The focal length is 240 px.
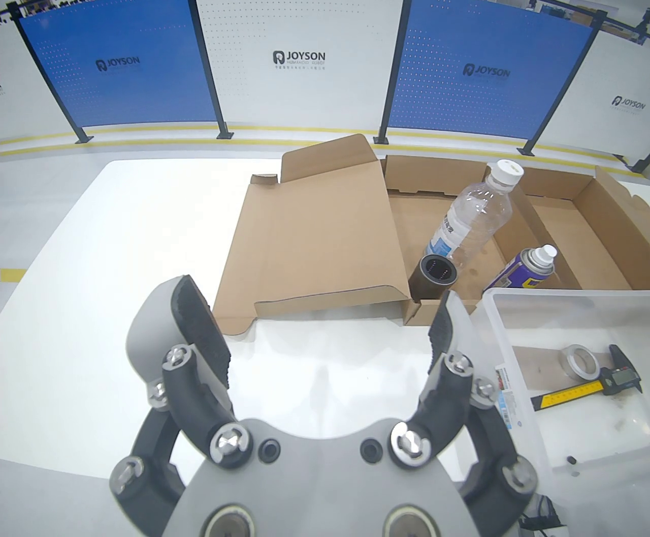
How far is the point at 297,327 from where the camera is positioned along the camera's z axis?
0.34 meters

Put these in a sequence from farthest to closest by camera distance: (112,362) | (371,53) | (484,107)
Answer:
(484,107) > (371,53) > (112,362)

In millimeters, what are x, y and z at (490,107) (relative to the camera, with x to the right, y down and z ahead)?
(1496, -1507, 2017)

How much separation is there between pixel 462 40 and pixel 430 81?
327 mm

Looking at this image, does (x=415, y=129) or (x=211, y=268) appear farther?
(x=415, y=129)

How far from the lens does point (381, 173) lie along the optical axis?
0.44 metres

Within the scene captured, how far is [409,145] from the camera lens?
87.08 inches

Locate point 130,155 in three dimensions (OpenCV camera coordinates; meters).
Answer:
(-1.749, -1.136, 2.149)

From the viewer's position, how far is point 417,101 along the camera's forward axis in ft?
6.68

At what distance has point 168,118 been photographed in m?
2.20

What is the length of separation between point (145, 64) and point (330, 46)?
151.0cm

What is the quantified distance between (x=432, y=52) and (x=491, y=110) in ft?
2.50

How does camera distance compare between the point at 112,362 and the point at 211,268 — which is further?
the point at 211,268

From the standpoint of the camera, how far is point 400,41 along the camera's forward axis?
5.592 feet

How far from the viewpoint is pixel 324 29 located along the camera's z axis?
1.67m

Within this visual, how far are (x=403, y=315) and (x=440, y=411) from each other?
0.960 feet

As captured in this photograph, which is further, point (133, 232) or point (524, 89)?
point (524, 89)

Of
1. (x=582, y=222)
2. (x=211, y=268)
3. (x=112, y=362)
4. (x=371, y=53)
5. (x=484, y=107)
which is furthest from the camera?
(x=484, y=107)

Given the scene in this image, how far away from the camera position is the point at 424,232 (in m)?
0.45

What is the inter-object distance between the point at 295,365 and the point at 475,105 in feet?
8.99

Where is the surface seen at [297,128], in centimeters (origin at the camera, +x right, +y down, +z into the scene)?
(-21.3, -142.7, 228.3)

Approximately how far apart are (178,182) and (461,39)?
7.762 feet

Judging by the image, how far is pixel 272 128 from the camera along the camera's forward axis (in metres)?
2.28
